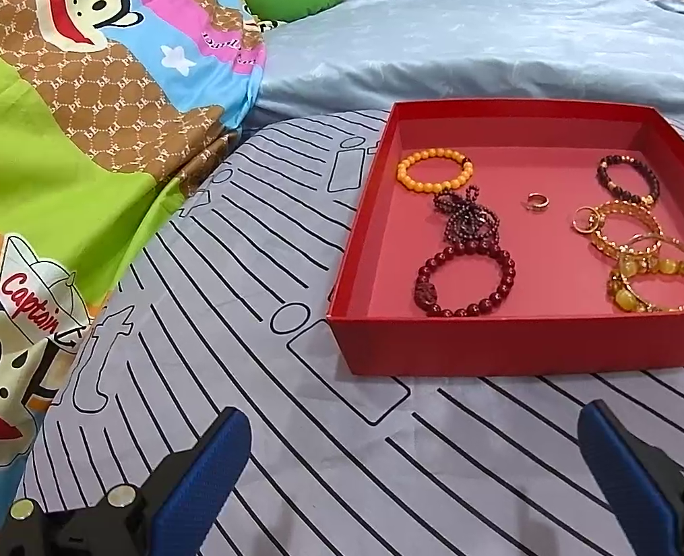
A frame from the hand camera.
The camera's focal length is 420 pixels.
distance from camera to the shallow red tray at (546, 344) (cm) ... 16.4
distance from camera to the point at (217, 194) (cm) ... 39.9
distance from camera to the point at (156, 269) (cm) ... 33.2
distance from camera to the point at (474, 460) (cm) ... 16.8
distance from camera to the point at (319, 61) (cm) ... 53.8
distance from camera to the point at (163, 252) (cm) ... 34.9
